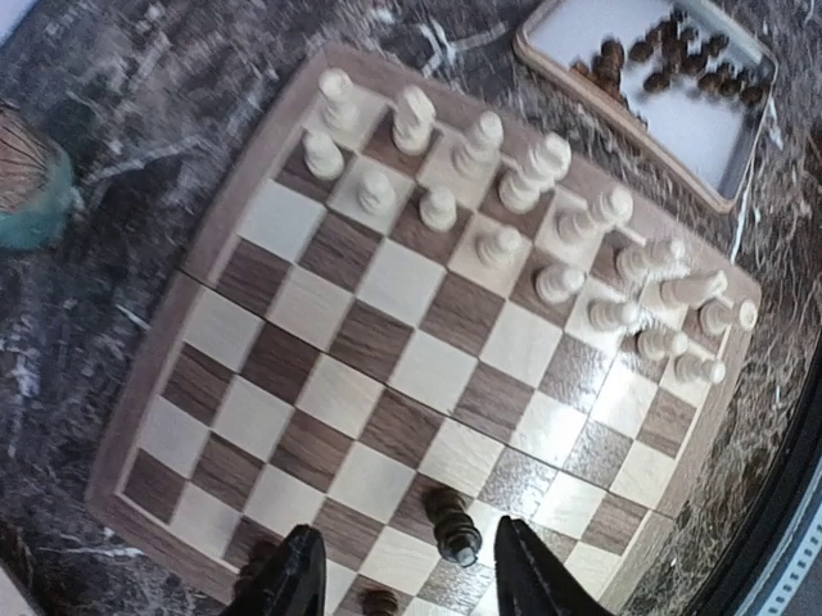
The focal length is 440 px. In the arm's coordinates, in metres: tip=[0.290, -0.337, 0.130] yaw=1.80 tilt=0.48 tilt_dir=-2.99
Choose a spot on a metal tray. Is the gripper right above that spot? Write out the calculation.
Metal tray: at (703, 137)
Spot straight below the gripper: (400, 444)
Error right in the picture ~ 0.203 m
Error up in the picture ~ 0.170 m
Picture right, in the arm's axes = (cos(yaw), sin(yaw)) = (cos(1.80), sin(1.80)) = (-0.227, 0.974)
Picture up, in the arm's axes = (-sin(yaw), cos(yaw)) = (-0.974, -0.227)
Move = error right * picture right + error up * picture up = 0.203 * (-0.227, 0.974) + 0.170 * (-0.974, -0.227) = (-0.212, 0.159) m
Goal = tip + move = (0.290, -0.337) + (-0.212, 0.159) = (0.078, -0.178) m
Distance to move = sqrt((-0.212)**2 + 0.159**2) = 0.265 m
Lined up (within 0.02 m)? 0.265 >= 0.02, so no
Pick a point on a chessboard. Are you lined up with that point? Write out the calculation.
Chessboard: at (389, 324)
Spot straight below the gripper: (400, 444)
Error right in the picture ~ -0.004 m
Error up in the picture ~ 0.053 m
Picture right, in the arm's axes = (cos(yaw), sin(yaw)) = (cos(1.80), sin(1.80)) = (-0.227, 0.974)
Picture up, in the arm's axes = (-sin(yaw), cos(yaw)) = (-0.974, -0.227)
Move = error right * picture right + error up * picture up = -0.004 * (-0.227, 0.974) + 0.053 * (-0.974, -0.227) = (-0.051, -0.016) m
Goal = tip + move = (0.290, -0.337) + (-0.051, -0.016) = (0.239, -0.353) m
Distance to move = sqrt((-0.051)**2 + (-0.016)**2) = 0.053 m
Lined up (within 0.02 m)? 0.053 >= 0.02, so no
